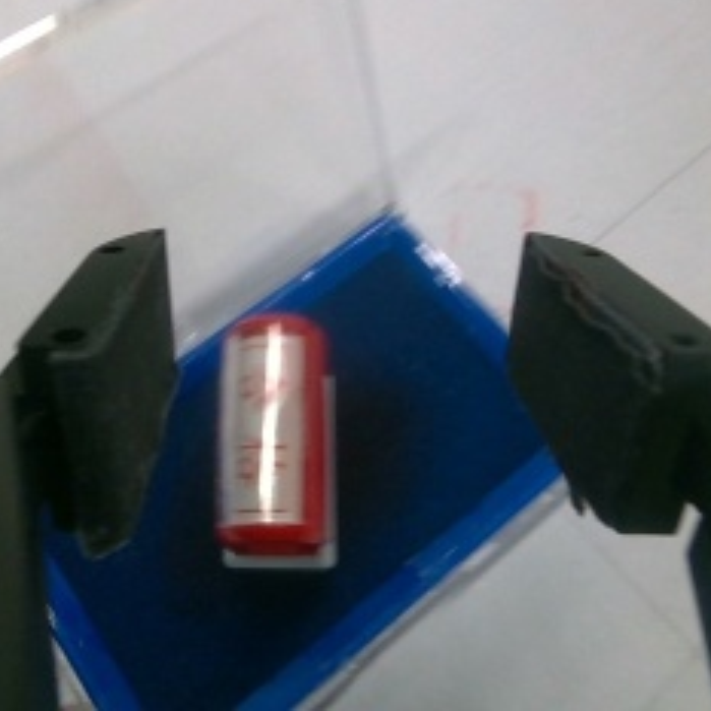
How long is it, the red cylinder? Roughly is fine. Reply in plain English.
Estimated 55 mm.
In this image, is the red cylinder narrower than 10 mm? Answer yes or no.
No
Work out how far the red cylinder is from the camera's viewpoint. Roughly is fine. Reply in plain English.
It's 136 mm away.
